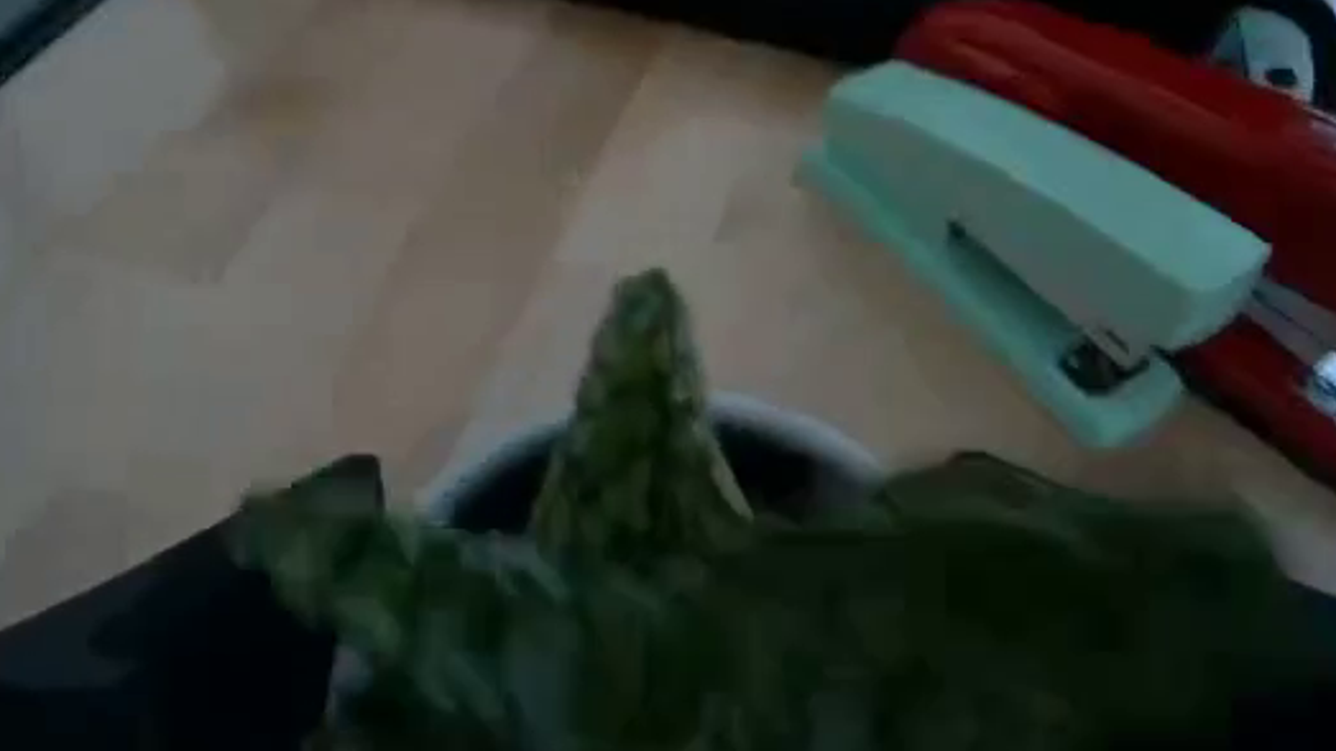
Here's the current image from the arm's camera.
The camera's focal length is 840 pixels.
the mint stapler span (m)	0.106
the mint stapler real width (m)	0.051
